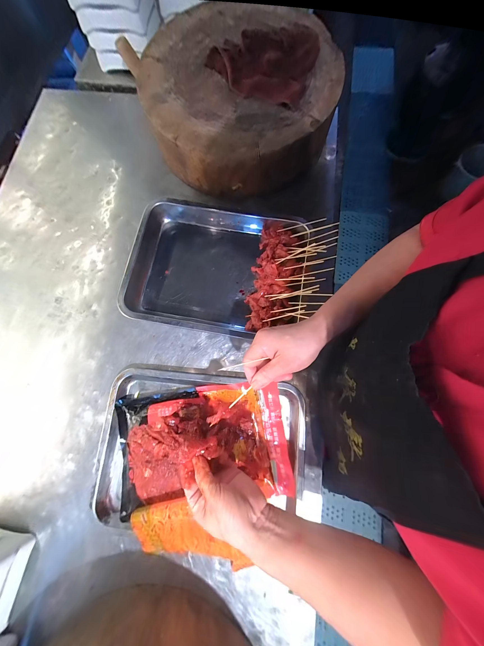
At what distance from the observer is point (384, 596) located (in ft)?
0.68

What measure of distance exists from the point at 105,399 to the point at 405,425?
0.46 metres

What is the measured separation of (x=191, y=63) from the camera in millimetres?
438

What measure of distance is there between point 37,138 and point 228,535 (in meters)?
0.90

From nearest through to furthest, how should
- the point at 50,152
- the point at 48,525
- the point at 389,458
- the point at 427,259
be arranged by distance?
1. the point at 389,458
2. the point at 427,259
3. the point at 48,525
4. the point at 50,152

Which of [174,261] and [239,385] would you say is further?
[174,261]

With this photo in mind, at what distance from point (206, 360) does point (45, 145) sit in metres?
0.66

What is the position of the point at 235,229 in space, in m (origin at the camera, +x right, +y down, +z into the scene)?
(-0.014, -0.202, 0.484)

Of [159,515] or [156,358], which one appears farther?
[156,358]

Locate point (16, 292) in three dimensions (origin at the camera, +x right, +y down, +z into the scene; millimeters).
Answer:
(-477, -65, 476)

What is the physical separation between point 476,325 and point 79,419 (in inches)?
22.25

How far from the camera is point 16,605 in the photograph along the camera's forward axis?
1.191 feet

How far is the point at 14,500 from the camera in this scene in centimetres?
39.1

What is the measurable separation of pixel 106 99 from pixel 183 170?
1.090 feet

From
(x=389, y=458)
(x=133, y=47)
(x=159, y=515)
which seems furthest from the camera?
(x=133, y=47)

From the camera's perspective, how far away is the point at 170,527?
1.134 ft

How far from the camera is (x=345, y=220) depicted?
4.052 feet

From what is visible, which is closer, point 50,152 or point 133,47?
point 133,47

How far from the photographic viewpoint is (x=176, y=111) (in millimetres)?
424

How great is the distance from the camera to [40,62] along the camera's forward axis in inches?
36.35

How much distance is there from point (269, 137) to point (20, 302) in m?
0.59

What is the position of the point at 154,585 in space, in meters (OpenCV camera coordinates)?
(-0.137, 0.410, 0.353)

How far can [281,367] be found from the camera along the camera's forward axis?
27.7 centimetres
